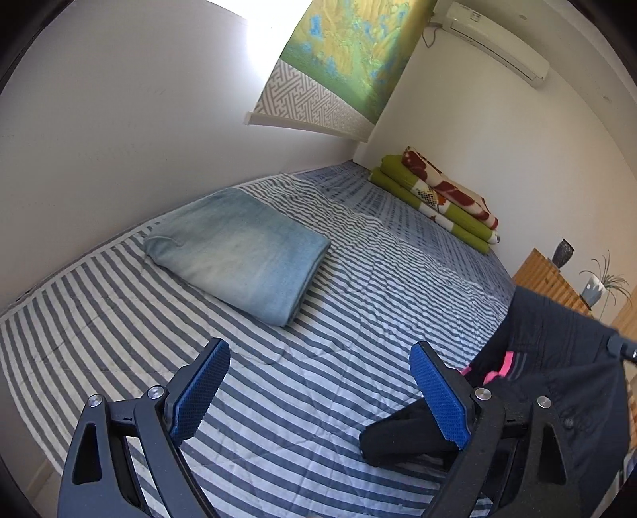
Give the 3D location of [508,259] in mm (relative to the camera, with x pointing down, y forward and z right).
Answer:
(-86, 1629, 1619)

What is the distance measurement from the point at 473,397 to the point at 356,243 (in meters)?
0.580

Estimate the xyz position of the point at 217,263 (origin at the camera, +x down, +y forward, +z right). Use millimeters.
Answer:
(-9, 329, -144)

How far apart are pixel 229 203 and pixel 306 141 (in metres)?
0.593

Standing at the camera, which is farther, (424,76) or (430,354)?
(424,76)

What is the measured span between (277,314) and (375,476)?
0.240 m

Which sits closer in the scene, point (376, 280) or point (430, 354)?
point (430, 354)

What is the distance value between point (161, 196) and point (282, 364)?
37.5 centimetres

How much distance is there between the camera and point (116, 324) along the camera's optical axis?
0.219m

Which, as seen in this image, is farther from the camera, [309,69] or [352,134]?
[352,134]

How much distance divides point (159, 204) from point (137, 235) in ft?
0.277

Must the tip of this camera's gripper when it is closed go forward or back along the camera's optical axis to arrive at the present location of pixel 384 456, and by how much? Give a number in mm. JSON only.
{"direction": "forward", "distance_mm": 51}

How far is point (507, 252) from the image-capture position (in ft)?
5.291

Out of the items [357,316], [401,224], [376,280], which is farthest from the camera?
[401,224]

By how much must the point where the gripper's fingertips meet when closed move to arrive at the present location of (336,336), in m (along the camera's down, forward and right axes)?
(0.065, 0.224, 0.027)

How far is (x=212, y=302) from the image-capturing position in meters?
0.314

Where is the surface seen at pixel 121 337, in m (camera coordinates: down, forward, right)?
(0.080, 0.212, -0.233)

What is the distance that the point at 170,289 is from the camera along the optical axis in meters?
0.297

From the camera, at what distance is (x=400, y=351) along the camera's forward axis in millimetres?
380

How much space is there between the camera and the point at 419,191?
1333 mm

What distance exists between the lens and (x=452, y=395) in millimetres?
68

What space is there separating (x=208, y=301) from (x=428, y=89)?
6.549 ft

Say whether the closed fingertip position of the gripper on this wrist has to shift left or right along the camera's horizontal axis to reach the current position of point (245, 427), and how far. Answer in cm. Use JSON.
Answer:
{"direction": "left", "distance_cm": 7.5}

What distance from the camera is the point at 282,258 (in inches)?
14.69

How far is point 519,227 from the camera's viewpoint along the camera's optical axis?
1488mm

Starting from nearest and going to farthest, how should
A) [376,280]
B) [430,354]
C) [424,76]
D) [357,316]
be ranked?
[430,354] < [357,316] < [376,280] < [424,76]

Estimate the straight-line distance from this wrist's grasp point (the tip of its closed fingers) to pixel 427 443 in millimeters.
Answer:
143
